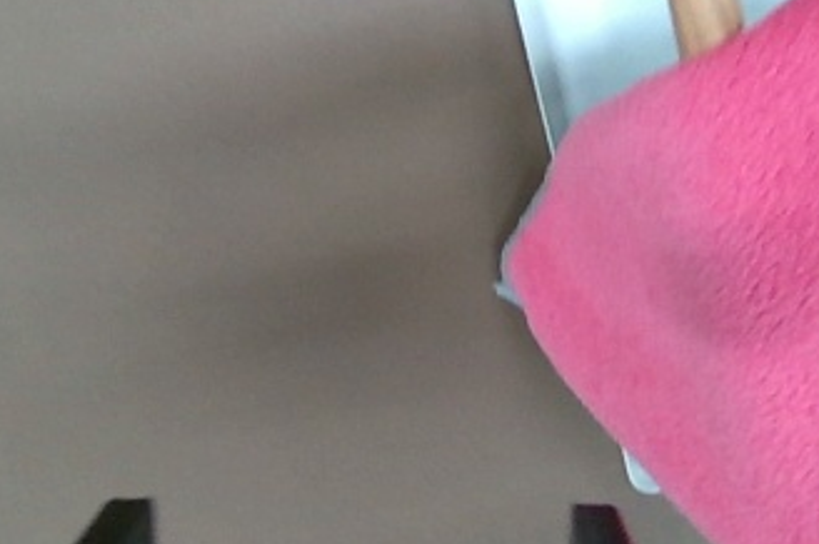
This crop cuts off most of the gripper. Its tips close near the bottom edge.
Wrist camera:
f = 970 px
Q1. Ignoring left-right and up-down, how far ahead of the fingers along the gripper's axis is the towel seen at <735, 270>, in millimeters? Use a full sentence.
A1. Moving straight along its axis, the tool tip reaches the level of the towel seen at <735, 270> after 55 millimeters.

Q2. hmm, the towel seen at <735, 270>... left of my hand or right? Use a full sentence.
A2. With the gripper as reference, the towel seen at <735, 270> sits to the right.

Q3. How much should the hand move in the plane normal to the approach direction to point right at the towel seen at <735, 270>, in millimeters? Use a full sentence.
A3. To line the gripper up with the towel seen at <735, 270> in its own frame, it should move 79 millimeters right and 36 millimeters up.

